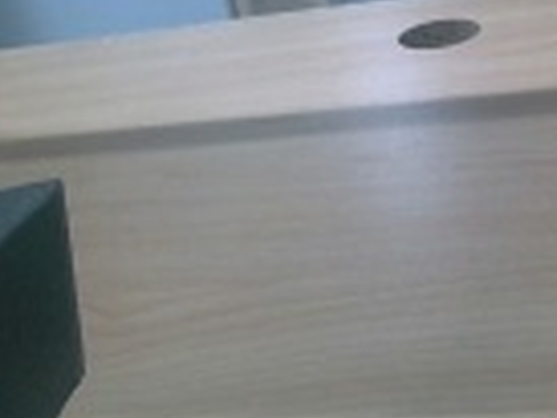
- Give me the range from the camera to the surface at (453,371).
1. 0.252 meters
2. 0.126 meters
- 1. 0.252 meters
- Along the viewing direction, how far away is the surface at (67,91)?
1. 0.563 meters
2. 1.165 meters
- 1. 0.563 meters
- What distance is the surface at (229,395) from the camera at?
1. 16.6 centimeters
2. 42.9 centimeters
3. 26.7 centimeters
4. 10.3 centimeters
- 3. 26.7 centimeters
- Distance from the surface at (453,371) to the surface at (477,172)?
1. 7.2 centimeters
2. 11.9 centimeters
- 2. 11.9 centimeters
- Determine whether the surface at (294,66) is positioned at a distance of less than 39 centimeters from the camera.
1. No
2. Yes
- 1. No
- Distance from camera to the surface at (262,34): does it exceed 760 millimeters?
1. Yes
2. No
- 2. No
